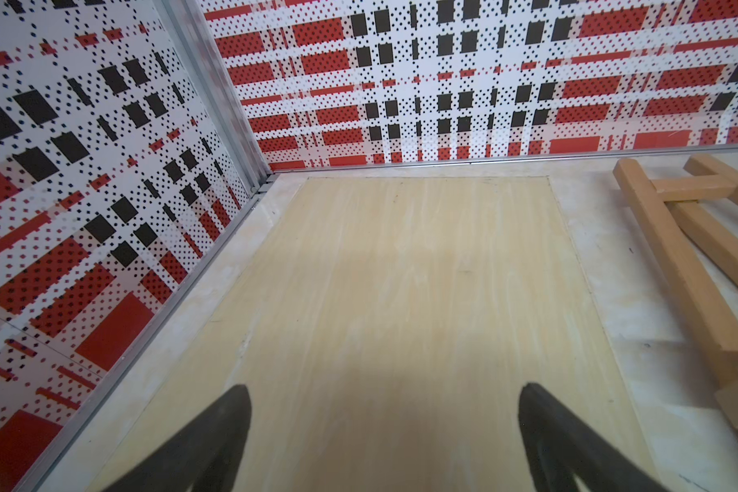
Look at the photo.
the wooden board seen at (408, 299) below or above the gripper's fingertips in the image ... above
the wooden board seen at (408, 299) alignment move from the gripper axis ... 2.1 centimetres right; 5.4 centimetres down
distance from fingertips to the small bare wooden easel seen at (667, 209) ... 30.7 centimetres
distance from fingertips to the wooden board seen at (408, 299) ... 13.5 centimetres
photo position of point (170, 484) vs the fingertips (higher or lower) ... lower
